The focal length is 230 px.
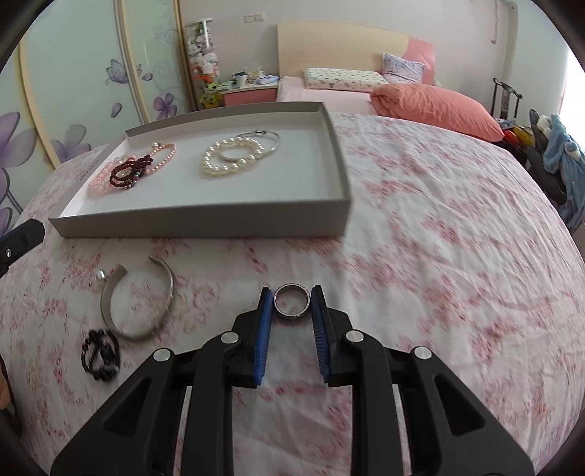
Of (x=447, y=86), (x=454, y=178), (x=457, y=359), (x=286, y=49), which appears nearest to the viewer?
(x=457, y=359)

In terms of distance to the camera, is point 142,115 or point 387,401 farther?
point 142,115

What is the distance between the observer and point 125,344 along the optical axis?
0.107 metres

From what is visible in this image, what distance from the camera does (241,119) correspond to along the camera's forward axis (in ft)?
0.913

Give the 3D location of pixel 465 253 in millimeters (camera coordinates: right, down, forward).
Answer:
(141, 13, 144)

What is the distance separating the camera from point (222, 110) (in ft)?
0.895

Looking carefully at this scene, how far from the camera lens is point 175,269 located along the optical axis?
0.145 meters

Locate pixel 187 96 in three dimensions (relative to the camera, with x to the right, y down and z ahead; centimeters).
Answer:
(-101.0, -135.2, 168.8)

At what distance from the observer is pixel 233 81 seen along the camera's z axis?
1.613 metres

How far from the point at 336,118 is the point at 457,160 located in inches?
7.56

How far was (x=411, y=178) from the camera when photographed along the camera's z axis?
0.205 metres

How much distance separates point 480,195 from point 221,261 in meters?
0.279

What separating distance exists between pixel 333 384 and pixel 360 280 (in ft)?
0.264

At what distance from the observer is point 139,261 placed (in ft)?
0.490

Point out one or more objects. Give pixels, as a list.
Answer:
- silver ring (291, 300)

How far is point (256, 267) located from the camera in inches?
5.73

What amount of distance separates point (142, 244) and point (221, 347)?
0.140 m

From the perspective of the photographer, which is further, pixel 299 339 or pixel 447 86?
pixel 447 86
